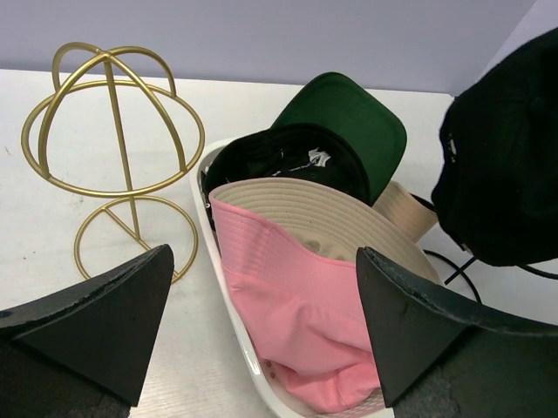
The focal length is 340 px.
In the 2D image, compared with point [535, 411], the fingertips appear higher.
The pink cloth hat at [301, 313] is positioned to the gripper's right.
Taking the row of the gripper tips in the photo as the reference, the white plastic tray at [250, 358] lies below it.
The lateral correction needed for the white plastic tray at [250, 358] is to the left.
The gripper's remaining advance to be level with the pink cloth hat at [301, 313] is 5 centimeters.
